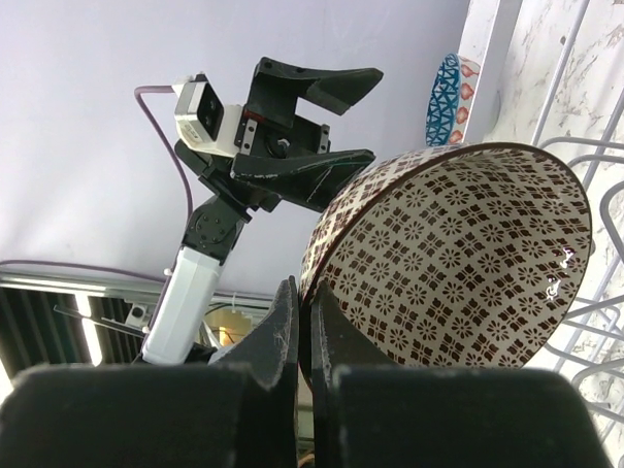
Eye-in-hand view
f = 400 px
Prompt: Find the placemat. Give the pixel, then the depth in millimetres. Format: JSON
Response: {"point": null, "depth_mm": null}

Prompt: Given the brown bowl @ column 460, row 262 and the spot at column 298, row 18, return the one farther from the camera. Format: JSON
Response: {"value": "spot at column 298, row 18"}

Prompt: What depth would a depth sensor at the camera report for the spot at column 430, row 56? Measure in millimetres. Roughly is fine. Format: JSON
Response: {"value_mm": 661}

